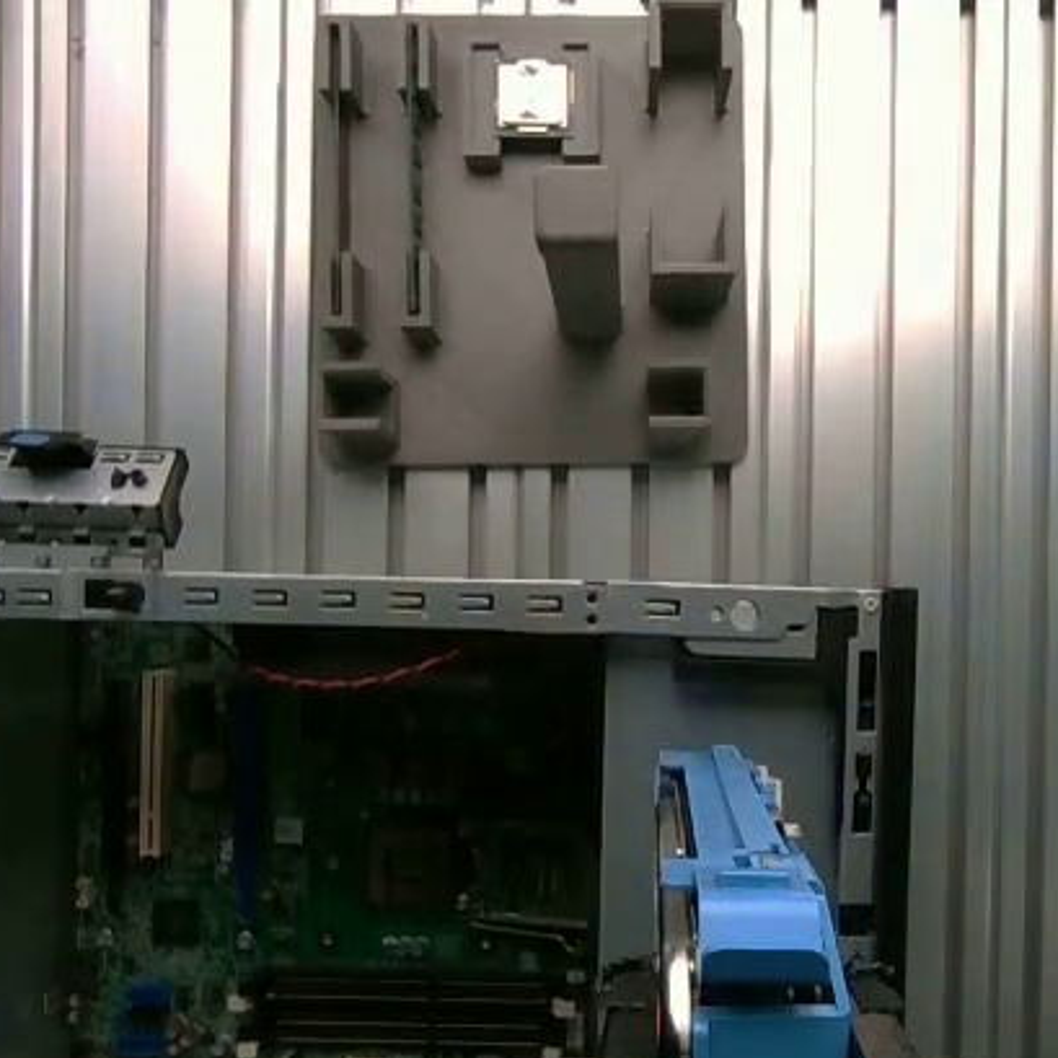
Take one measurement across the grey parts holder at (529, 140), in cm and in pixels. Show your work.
Physical size ≈ 20.5 cm
Edge pixels: (315, 236), (744, 232)
Apparent size = sqrt((744 - 315)^2 + (236 - 232)^2) = 429 px
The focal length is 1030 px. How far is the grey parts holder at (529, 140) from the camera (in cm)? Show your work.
Distance = focal length * physical size / apparent size = 1030 * 20.5 / 429 = 49.2 cm
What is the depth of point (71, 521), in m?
0.367
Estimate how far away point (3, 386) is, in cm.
49.3
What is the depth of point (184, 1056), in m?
0.478
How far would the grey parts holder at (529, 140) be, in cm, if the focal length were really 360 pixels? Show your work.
Distance = focal length * physical size / apparent size = 360 * 20.5 / 429 = 17.2 cm
